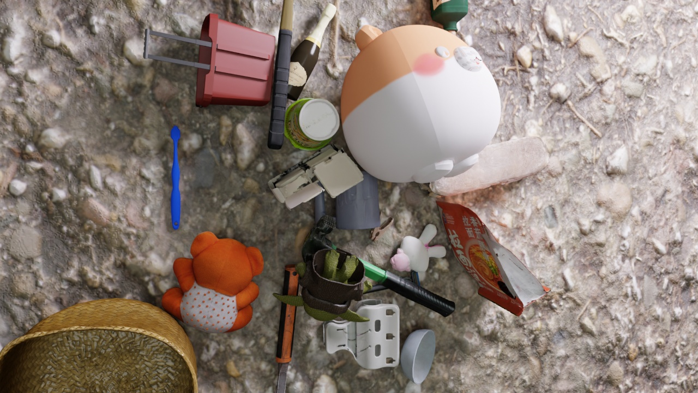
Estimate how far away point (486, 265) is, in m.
0.906
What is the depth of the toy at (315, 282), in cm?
88.0
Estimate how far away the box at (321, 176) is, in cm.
85.3
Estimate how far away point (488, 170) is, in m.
0.967
